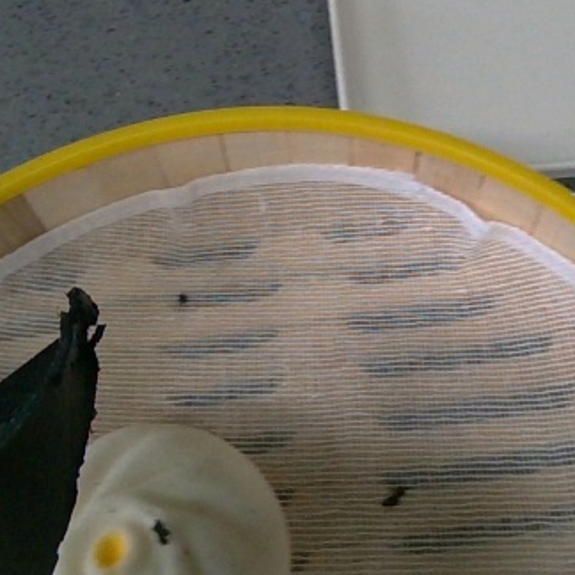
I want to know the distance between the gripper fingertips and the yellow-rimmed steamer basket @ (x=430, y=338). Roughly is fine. 0.09 m
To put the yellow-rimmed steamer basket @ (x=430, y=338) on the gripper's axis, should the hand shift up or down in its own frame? down
